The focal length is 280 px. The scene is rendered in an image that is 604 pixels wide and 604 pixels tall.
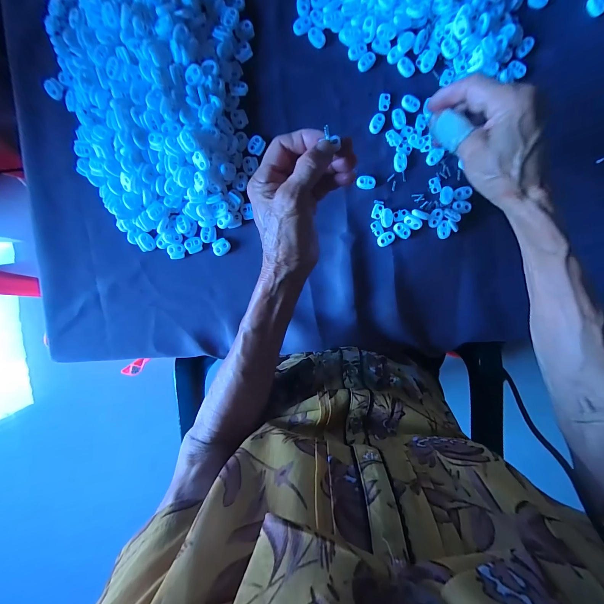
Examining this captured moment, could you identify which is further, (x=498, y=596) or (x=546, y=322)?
(x=546, y=322)

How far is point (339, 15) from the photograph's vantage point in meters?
0.320

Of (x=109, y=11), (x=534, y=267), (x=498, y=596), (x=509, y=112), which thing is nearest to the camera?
(x=498, y=596)

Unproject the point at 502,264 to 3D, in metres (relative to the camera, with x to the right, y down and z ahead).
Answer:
(0.247, -0.046, 0.350)

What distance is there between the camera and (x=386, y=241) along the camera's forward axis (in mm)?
355

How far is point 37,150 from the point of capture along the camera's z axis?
1.096ft

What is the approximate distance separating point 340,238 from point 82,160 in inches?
12.66

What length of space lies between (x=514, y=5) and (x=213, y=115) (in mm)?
363

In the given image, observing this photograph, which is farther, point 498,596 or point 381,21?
point 381,21

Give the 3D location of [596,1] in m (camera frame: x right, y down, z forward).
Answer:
(0.333, -0.340, 0.322)

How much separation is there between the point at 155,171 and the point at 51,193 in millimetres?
137

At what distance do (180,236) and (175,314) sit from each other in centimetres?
10.0

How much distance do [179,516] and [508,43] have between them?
0.559 m

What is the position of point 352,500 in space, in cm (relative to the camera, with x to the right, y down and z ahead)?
(3.5, 13.5, 19.5)

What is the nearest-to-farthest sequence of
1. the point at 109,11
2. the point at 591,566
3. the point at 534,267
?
the point at 591,566
the point at 534,267
the point at 109,11

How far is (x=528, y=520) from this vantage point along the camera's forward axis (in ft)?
0.577

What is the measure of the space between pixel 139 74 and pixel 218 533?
431 millimetres

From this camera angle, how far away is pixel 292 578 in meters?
0.135

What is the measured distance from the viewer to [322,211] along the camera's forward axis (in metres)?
0.351

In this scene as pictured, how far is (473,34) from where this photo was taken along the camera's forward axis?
0.315 m

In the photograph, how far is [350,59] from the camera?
0.334m

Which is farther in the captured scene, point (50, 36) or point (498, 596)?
point (50, 36)

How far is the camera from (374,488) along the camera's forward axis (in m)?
0.201
